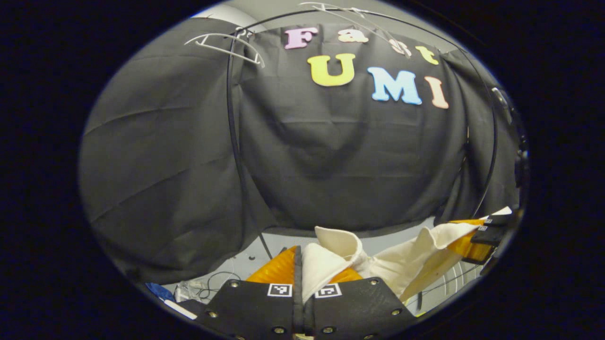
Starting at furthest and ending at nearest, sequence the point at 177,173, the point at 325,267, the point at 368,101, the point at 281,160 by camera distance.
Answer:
the point at 281,160 → the point at 368,101 → the point at 177,173 → the point at 325,267

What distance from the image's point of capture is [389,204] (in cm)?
89.0

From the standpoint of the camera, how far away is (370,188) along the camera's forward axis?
871 millimetres

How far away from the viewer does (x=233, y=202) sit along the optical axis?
894mm

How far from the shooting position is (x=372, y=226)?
976 mm

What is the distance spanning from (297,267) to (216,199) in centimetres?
85.2

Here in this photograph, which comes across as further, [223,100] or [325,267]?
[223,100]

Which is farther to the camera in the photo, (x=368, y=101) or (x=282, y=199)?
(x=282, y=199)

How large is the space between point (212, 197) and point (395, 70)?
144.4 centimetres

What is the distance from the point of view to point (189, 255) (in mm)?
556

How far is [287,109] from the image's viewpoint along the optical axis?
823 mm

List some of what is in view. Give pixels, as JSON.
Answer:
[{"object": "bare hanger", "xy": [227, 45]}, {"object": "cream garment", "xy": [406, 265]}]

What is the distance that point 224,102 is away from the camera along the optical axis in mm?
772

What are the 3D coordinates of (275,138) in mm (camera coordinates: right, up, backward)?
(-163, 223, -892)

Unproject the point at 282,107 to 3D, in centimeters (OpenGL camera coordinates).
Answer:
(-11.7, 42.9, -82.4)

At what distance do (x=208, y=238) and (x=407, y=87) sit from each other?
161.8 cm

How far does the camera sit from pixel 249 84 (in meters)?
0.82

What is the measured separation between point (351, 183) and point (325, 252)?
0.82m
